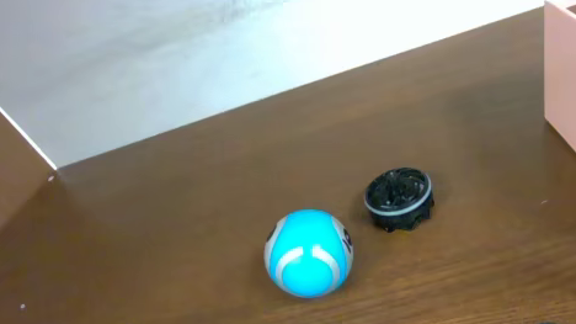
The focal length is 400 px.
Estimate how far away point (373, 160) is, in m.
0.387
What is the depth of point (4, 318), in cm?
39.4
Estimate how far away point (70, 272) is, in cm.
41.7
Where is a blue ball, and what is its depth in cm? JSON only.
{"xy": [308, 245], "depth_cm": 25.1}
